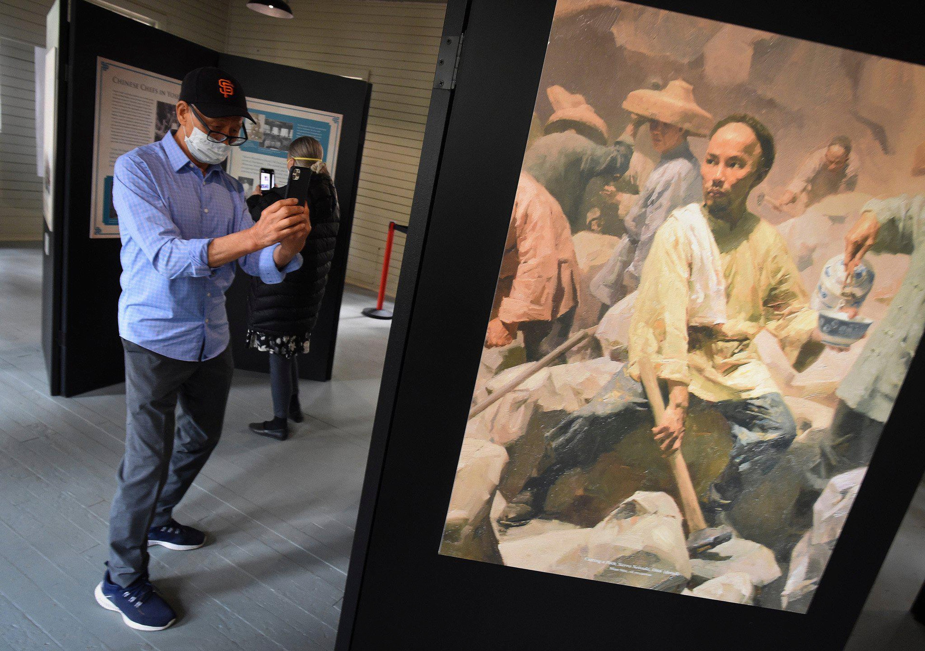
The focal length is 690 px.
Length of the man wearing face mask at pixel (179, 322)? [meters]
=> 1.60 metres
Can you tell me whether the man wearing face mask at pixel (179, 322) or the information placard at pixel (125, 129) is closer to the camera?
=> the man wearing face mask
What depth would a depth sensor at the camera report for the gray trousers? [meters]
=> 1.96 metres
